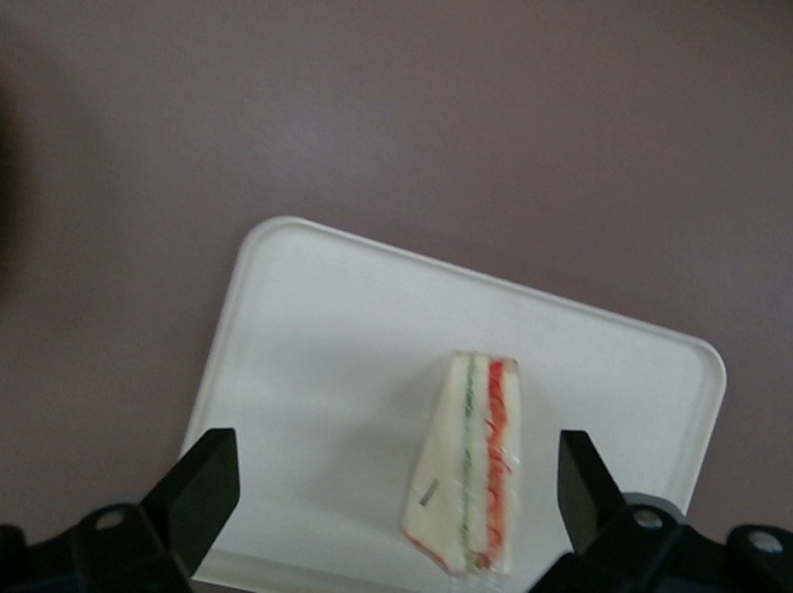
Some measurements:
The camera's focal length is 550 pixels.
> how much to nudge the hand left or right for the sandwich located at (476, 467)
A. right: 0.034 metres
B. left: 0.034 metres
A. right: 0.034 metres
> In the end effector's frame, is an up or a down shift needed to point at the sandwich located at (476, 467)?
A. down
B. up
A. down
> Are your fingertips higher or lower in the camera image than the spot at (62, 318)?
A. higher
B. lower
B. lower
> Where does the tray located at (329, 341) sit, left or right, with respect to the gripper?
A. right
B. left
B. left
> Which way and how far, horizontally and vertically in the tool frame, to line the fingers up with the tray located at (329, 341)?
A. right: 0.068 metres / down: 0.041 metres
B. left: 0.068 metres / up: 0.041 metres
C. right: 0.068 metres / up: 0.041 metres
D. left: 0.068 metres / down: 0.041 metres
D. left: 0.068 metres / down: 0.041 metres
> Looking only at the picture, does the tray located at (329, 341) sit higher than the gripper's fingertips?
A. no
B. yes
B. yes
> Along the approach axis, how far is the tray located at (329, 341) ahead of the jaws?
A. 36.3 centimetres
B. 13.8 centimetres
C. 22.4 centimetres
C. 22.4 centimetres
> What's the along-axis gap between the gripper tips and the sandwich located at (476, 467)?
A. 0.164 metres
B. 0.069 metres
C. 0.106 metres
A. 0.164 metres
